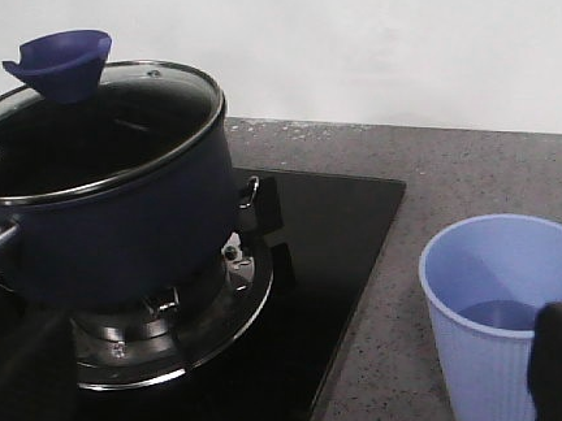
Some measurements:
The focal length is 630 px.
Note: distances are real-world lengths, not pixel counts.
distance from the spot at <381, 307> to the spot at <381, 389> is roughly 2.6 inches
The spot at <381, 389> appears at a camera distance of 14.7 inches.
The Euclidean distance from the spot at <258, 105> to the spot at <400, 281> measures 11.7 inches.
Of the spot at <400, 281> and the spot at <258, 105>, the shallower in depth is the spot at <400, 281>.
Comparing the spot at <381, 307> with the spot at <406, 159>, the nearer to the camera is the spot at <381, 307>.
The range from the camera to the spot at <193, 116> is 13.9 inches.
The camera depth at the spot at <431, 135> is 23.0 inches.
